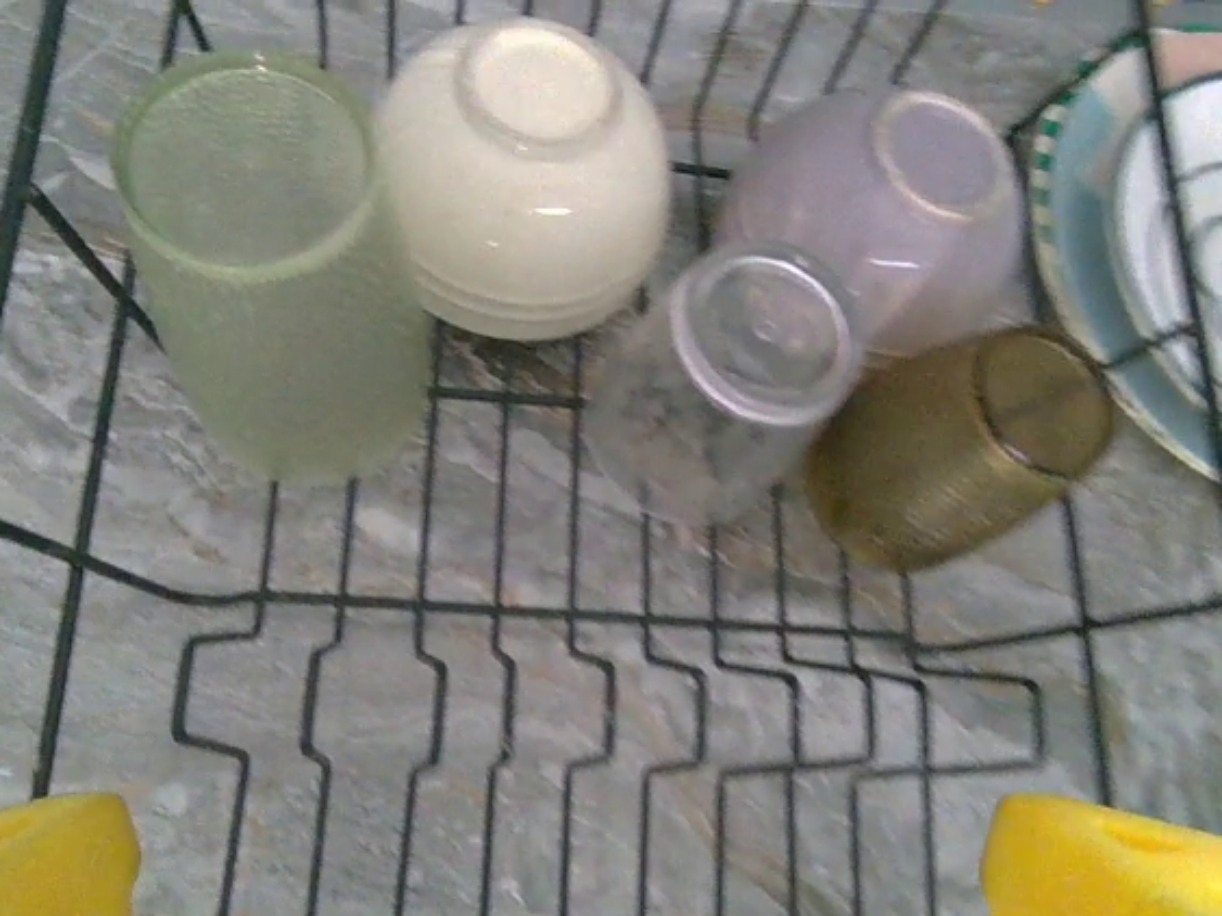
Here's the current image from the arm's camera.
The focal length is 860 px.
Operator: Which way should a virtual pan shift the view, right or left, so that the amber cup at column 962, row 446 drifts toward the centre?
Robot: Right.
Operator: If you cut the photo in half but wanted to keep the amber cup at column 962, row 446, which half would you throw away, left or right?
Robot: Left.
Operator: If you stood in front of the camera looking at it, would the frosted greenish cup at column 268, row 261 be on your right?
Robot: Yes.
